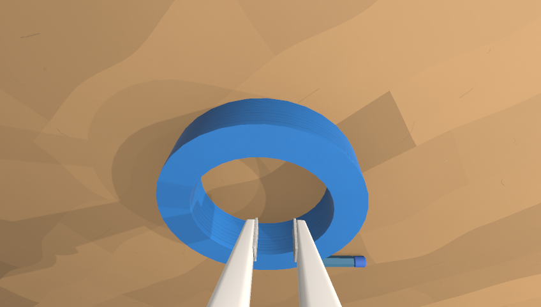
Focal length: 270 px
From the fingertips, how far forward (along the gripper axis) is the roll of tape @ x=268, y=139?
1.0 centimetres.
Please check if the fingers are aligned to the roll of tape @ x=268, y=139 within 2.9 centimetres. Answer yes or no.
No.
